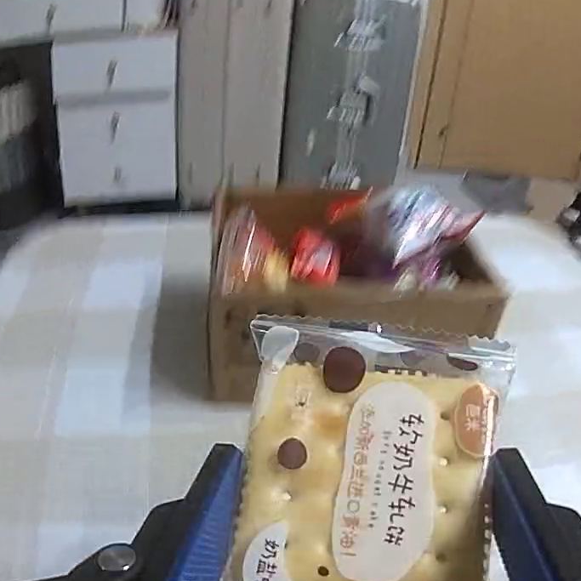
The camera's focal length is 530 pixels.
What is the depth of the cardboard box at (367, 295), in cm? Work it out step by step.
Physical span ≈ 23.0 cm
Edge pixels: (209, 294), (508, 297)
Apparent span = √((508 − 209)² + (297 − 294)²) = 299 px
Distance = focal length × physical span / apparent span = 530 × 23.0 / 299 = 40.8 cm
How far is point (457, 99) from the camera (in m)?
2.249
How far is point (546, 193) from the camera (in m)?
2.585
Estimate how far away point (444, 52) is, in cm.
208.7
